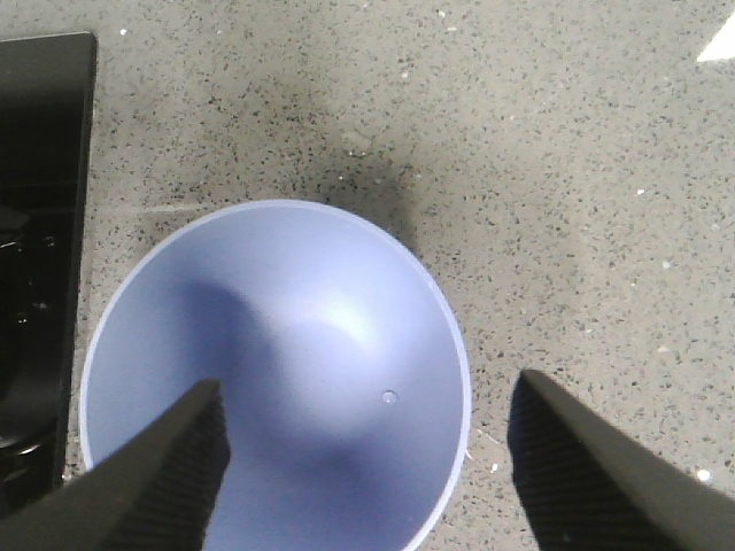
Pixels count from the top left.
Operator: Looking at the gripper, is the bowl @ 292,301 off to its left or its right?
Robot: left
Operator: How much farther forward along the gripper's axis is the bowl @ 292,301 than the fingertips? I need it in centimeters. Just the number.
Robot: 15.4
